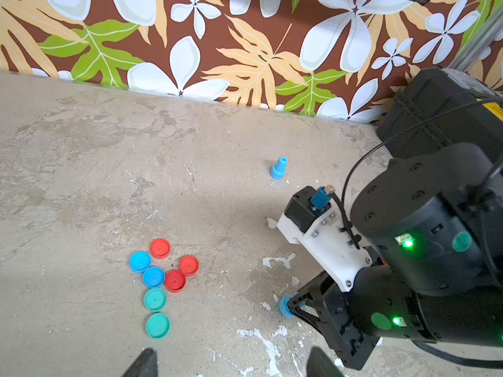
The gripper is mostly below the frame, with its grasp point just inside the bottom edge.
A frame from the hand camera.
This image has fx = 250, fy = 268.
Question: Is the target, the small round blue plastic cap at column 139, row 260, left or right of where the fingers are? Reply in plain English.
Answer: The small round blue plastic cap at column 139, row 260 is positioned to the gripper's left.

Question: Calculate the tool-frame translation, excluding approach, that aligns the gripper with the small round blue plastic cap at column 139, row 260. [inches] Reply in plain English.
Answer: In the gripper's own frame, pointing the fingers straight at the small round blue plastic cap at column 139, row 260 calls for a shift of 4.8 in left and 4.0 in down.

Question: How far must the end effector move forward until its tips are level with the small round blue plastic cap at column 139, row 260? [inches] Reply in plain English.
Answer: The forward distance from the fingertips along the approach axis to the small round blue plastic cap at column 139, row 260 is 8.0 in.

